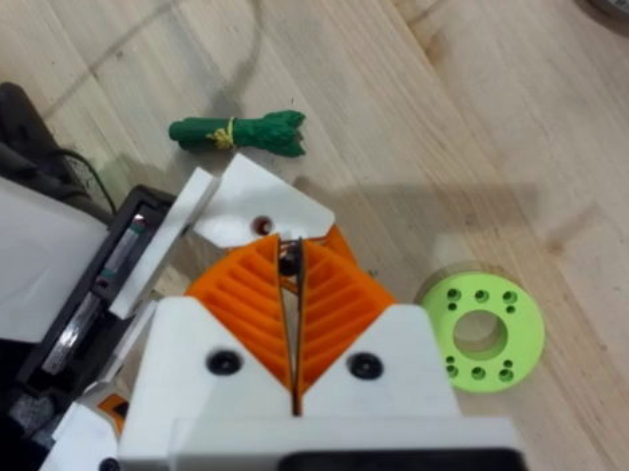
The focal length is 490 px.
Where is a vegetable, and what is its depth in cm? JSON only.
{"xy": [238, 133], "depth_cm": 36.8}
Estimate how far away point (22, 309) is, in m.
0.191
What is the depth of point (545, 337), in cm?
35.8
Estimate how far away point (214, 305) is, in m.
0.138
